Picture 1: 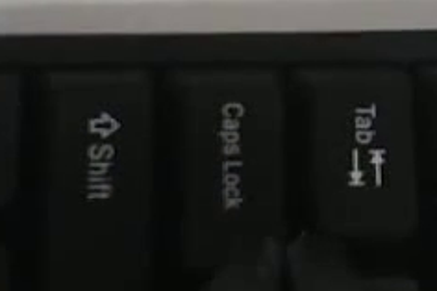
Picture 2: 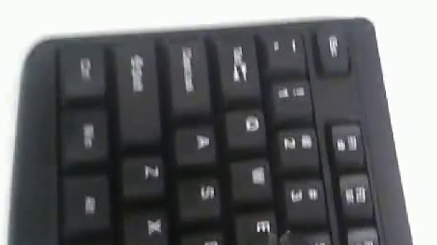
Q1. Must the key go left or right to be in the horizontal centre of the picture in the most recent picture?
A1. right

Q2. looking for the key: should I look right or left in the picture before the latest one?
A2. right

